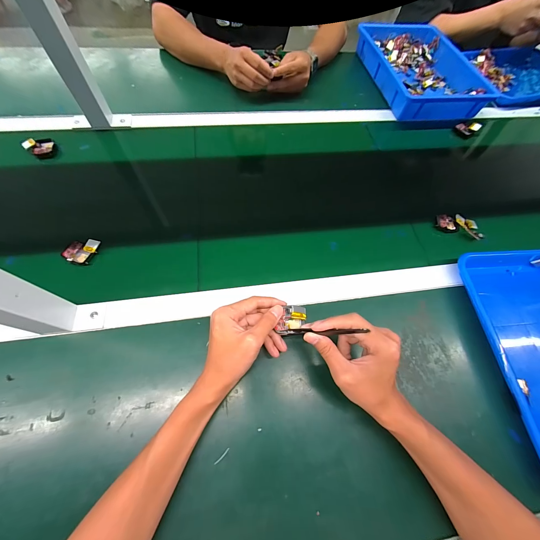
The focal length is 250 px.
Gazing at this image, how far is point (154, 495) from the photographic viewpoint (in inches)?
9.62

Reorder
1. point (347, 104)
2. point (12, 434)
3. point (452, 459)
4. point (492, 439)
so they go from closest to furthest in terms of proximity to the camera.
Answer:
point (452, 459)
point (12, 434)
point (492, 439)
point (347, 104)

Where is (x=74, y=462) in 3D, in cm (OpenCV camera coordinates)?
(-22.9, 22.6, 28.8)

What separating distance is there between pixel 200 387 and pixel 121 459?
133 mm

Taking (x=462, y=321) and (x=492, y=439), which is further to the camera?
(x=462, y=321)

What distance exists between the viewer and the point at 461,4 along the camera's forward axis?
29.67 inches

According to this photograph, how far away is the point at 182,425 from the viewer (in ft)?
0.862

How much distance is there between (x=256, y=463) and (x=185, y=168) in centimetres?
81.1

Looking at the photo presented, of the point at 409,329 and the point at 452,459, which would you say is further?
the point at 409,329

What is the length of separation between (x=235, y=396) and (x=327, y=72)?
0.875 m

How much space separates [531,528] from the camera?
0.248m

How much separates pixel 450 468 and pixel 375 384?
11.5 cm

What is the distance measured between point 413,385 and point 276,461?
0.216 meters

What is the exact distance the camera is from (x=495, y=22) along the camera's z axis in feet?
2.318

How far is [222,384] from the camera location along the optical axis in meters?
0.283

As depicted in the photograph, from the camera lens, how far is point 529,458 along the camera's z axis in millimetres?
325

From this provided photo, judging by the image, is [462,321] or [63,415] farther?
[462,321]

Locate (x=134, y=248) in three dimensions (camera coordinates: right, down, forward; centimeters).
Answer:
(-23.4, -3.7, 42.4)

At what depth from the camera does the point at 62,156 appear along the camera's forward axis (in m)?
0.511

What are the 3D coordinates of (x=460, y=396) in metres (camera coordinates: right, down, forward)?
(0.274, 0.182, 0.354)

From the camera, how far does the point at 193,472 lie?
0.290 metres

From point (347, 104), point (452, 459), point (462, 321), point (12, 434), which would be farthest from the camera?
point (347, 104)

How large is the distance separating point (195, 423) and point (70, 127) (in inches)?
25.44
